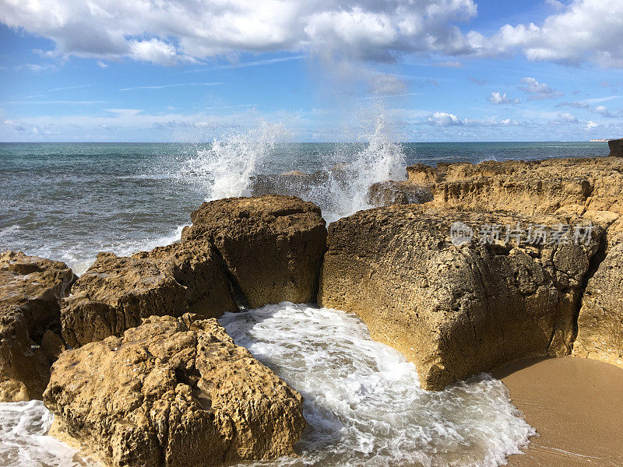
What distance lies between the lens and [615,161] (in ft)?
19.3

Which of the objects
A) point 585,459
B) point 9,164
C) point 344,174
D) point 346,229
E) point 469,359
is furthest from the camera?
point 9,164

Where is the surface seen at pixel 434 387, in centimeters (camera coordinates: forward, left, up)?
(321, -87, -109)

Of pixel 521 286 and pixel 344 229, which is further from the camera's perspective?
pixel 344 229

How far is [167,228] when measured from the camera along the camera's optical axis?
9.85 m

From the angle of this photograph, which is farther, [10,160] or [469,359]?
[10,160]

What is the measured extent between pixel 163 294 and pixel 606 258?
350 cm

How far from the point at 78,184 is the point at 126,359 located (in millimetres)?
17751

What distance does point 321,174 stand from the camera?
42.6ft

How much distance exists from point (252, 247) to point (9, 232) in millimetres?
7520

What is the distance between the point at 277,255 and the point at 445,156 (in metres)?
41.6

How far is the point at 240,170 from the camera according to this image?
15.1m

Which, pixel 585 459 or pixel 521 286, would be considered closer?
pixel 585 459

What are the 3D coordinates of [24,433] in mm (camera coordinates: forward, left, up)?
(2779, 1747, -1220)

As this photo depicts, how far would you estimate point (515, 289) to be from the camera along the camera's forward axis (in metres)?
3.55

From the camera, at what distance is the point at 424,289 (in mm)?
3439

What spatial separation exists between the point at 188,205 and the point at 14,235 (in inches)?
179

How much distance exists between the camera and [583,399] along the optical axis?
3111 mm

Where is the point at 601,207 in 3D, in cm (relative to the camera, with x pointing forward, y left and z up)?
(419, -266, 24)

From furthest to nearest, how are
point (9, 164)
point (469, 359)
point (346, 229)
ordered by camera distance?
point (9, 164) → point (346, 229) → point (469, 359)

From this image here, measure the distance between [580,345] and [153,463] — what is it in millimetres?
3256

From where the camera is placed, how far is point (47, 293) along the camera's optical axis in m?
3.72

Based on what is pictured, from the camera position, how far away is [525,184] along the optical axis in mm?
4637
